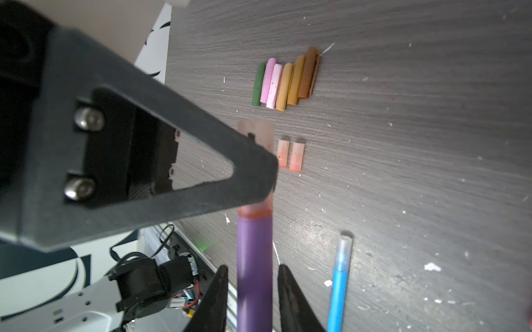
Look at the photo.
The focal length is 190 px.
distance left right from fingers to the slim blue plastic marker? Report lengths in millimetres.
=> Right: 95 millimeters.
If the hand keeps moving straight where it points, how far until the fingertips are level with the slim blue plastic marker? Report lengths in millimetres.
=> 77 millimeters.
